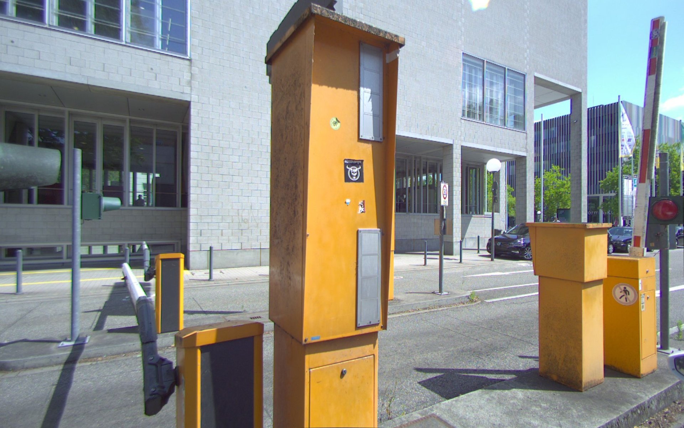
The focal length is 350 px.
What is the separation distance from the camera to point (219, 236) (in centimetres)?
1068

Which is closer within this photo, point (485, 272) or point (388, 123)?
point (388, 123)

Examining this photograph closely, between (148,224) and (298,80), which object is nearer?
(298,80)

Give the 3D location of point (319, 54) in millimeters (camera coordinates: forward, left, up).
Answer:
(1160, 84, 516)

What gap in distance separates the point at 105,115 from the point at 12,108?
3647mm

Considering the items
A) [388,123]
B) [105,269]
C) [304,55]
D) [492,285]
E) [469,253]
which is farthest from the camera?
[469,253]

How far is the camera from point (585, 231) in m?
2.85

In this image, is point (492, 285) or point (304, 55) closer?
point (304, 55)

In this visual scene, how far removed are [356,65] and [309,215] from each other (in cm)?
59

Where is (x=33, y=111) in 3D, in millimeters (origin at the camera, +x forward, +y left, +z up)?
(10804, 9574, 3122)

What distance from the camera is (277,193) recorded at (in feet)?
4.62

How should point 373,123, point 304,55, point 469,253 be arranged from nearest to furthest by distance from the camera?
point 304,55 → point 373,123 → point 469,253

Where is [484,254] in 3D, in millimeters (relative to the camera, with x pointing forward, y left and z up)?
(15163, -6049, -1554)

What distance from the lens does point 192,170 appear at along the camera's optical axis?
10.2 meters

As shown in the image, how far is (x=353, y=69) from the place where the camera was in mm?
1240

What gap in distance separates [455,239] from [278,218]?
15268mm

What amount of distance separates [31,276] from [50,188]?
485 cm

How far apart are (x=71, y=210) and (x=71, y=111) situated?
9.93 m

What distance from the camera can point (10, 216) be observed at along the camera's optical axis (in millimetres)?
10126

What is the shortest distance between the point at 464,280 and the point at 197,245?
7543mm

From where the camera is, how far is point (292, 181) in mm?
1408

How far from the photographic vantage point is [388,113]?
4.97 ft

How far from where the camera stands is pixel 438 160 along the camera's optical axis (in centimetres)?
1938
